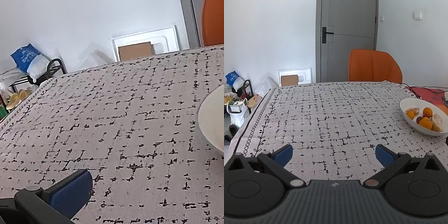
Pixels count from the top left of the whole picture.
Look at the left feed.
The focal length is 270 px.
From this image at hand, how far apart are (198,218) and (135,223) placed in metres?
0.060

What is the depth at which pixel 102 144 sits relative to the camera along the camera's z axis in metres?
0.383

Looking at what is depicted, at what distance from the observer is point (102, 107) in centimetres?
47.4

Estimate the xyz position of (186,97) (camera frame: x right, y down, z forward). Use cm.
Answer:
(11.7, -2.3, 41.9)

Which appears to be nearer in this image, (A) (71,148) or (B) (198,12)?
(A) (71,148)

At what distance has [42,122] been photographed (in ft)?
1.660

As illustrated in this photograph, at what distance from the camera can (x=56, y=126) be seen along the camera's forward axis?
46.8 cm

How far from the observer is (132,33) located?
1.878 meters

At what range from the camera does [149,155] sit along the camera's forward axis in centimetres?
32.8

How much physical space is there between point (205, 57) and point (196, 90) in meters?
0.149

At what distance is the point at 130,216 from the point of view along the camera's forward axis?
0.254m

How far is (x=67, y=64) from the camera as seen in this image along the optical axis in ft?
7.092

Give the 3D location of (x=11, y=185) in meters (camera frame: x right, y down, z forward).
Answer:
(-0.151, 0.104, 0.368)

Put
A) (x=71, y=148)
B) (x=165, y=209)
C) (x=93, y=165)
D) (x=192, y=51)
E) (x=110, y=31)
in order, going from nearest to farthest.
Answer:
1. (x=165, y=209)
2. (x=93, y=165)
3. (x=71, y=148)
4. (x=192, y=51)
5. (x=110, y=31)

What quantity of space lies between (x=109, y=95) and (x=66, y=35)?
65.62 inches

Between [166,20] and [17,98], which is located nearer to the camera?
[166,20]
